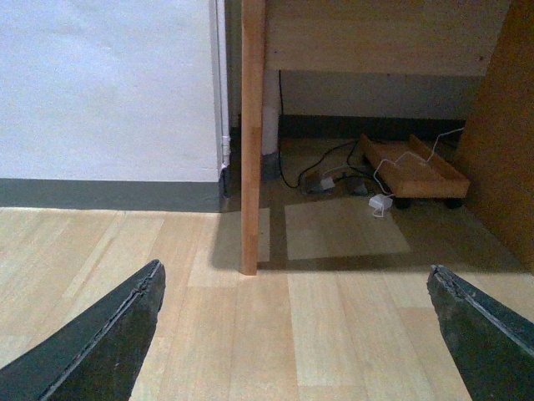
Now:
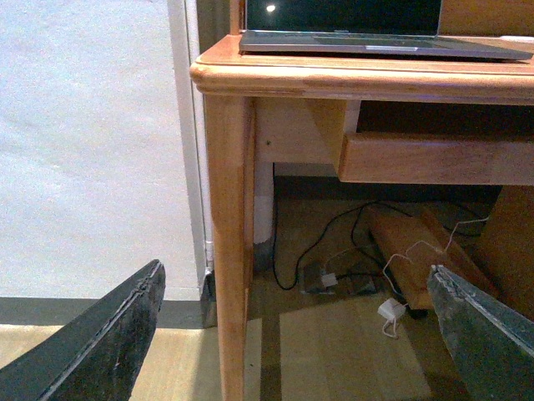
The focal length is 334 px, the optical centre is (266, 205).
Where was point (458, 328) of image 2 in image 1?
on the gripper
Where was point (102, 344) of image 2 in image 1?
on the gripper
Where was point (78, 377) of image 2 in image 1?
on the gripper
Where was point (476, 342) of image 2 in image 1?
on the gripper
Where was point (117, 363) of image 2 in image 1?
on the gripper
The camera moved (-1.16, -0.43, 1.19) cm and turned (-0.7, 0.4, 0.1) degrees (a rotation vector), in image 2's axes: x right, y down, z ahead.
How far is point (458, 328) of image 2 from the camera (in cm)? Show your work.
Match in image 1: it moves with the camera, so can't triangulate
Depth ≈ 8.7 cm
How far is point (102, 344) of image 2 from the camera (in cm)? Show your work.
Match in image 1: it moves with the camera, so can't triangulate
Depth ≈ 6.9 cm
